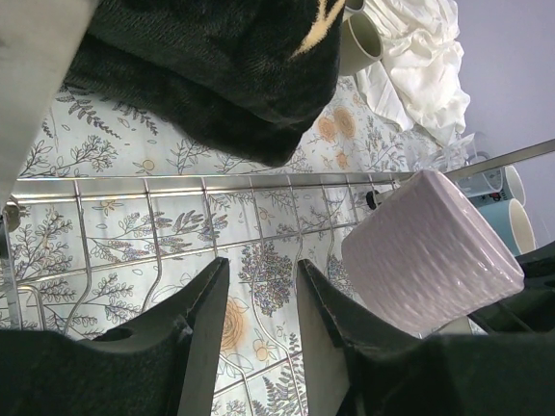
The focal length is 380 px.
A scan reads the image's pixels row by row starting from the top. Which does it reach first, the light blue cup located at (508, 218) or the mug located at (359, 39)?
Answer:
The mug
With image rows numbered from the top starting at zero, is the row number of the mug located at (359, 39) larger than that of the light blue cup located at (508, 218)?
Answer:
No
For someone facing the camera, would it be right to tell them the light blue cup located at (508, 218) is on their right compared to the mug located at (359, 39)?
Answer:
No
